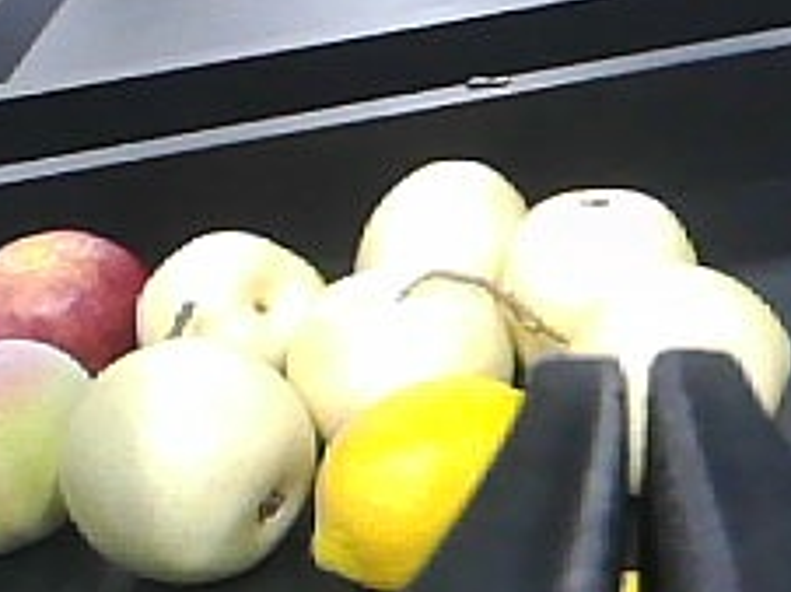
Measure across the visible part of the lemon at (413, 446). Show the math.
Physical span ≈ 7.5 cm
Edges: (341, 573), (454, 376)
Span in the image = √((454 - 341)² + (573 - 376)²) = 227 px
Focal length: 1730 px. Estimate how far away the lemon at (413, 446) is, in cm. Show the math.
Distance from the camera = focal length × physical span / span in the image = 1730 × 7.5 / 227 = 57.2 cm
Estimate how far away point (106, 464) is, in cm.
59.5
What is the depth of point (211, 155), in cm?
82.7
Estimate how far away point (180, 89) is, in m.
0.927
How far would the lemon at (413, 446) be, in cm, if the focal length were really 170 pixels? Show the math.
Distance from the camera = focal length × physical span / span in the image = 170 × 7.5 / 227 = 5.6 cm
